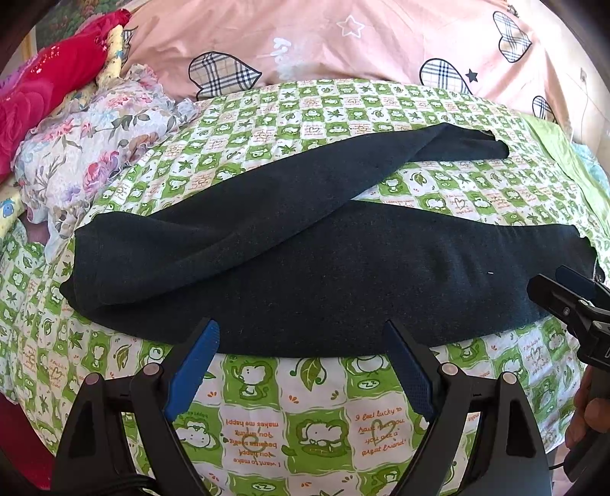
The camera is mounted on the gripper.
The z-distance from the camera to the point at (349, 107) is 36.7 cm.
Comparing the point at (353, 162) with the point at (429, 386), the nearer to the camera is the point at (429, 386).
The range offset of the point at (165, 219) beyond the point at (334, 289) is 5.1 cm.
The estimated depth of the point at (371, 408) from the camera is 12.2 cm.
